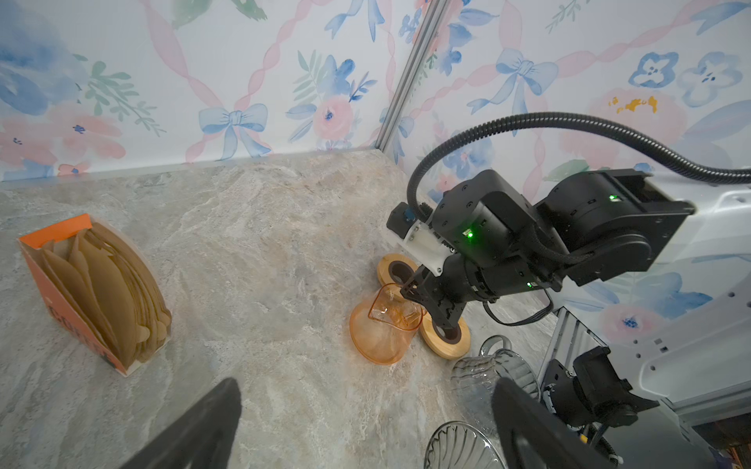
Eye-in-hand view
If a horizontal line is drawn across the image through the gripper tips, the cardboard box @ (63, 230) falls above it.
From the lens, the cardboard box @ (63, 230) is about 26 cm away.
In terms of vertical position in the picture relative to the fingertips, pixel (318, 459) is further down.
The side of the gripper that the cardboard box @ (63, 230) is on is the left.
